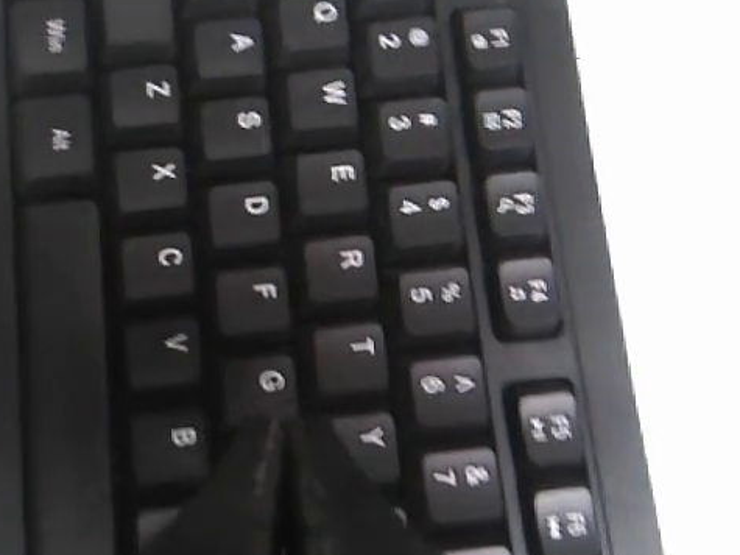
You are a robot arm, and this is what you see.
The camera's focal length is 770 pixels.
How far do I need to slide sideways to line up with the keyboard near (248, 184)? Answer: Probably 7 mm to the left.
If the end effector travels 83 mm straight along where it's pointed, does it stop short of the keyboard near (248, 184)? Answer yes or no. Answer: No
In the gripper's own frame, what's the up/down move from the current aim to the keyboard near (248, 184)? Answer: Target offset 39 mm up.
